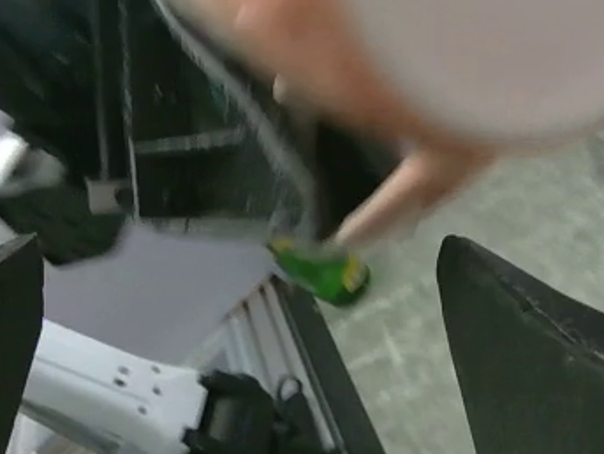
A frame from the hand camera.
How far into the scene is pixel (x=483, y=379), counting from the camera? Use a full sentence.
The distance from the camera to pixel (x=483, y=379) is 12.2 cm.
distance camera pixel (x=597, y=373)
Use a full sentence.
The distance from the camera to pixel (x=597, y=373) is 8.0 cm.
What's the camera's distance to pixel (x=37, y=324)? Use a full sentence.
The camera sees pixel (x=37, y=324) at a depth of 14.4 cm.
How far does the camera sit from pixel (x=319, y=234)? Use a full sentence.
Pixel (x=319, y=234) lies at roughly 14.3 cm from the camera.
